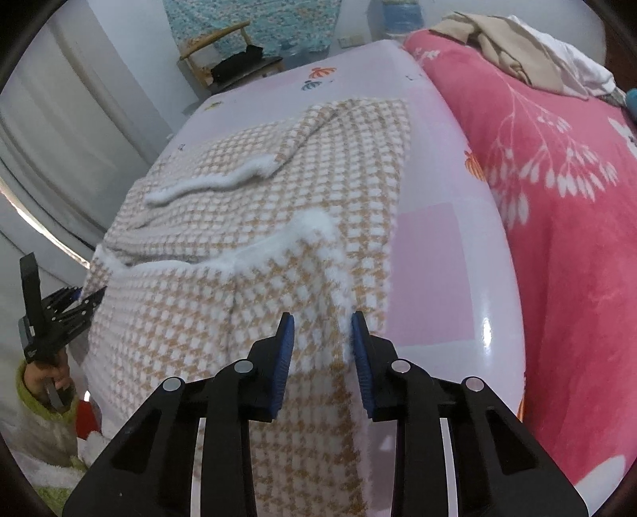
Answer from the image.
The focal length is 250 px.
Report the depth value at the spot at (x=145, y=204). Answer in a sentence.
The camera is separated from the spot at (x=145, y=204) by 9.6 inches.
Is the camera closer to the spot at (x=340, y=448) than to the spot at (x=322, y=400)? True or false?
true
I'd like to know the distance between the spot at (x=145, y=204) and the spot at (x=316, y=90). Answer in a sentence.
The distance separating the spot at (x=145, y=204) and the spot at (x=316, y=90) is roughly 12.9 inches.
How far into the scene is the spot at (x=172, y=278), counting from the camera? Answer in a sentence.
From where the picture was taken, the spot at (x=172, y=278) is about 6.6 inches away.
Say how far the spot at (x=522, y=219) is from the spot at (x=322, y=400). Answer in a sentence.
The vector from the spot at (x=522, y=219) to the spot at (x=322, y=400) has a length of 7.3 inches.
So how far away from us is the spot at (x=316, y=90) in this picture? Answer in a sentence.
The estimated depth of the spot at (x=316, y=90) from the camera is 13.8 inches.
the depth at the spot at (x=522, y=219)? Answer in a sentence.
Looking through the camera, the spot at (x=522, y=219) is about 5.6 inches away.
